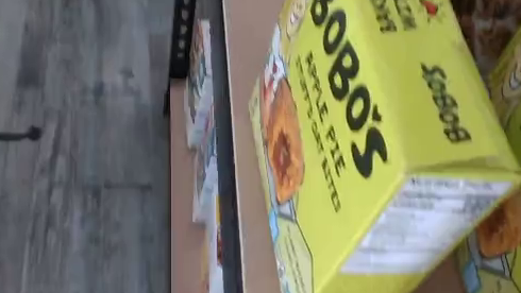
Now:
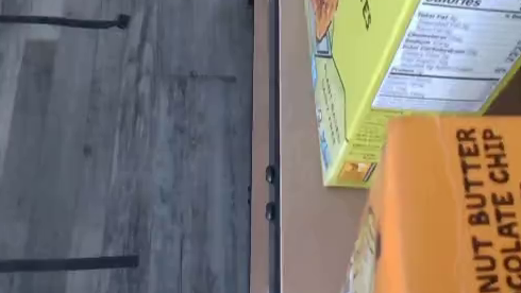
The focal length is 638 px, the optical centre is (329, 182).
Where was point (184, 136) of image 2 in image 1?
[98, 246]
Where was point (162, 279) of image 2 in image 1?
out of view
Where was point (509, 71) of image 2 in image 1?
[451, 244]
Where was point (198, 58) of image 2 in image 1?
[113, 168]
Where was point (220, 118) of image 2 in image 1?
[136, 227]
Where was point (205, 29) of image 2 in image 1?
[120, 138]
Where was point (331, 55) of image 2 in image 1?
[295, 221]
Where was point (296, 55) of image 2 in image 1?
[254, 209]
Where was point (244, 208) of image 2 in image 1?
out of view
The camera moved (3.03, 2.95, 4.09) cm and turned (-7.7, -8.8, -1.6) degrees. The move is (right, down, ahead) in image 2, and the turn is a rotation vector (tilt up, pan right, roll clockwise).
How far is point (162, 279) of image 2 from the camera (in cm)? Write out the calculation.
In image 1: out of view, so can't triangulate
Depth ≈ 99.2 cm
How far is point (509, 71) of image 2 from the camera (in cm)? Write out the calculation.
In image 1: (451, 244)
Lens distortion: small
With the camera's turn undone = (451, 244) rotated by (7.7, 8.8, 1.6) degrees = (555, 164)
Parallax in y = 164 - 71 = 93 px
Pixels from centre = 164 - 182 = -18 px
Depth = (focal length · move down - pixels from centre · move ahead) / parallax = (638 · 2.95 - (-18) · 4.09) / 93 = (1882.1 - (-73.62)) / 93 = 1955.72 / 93 = 21.0 cm
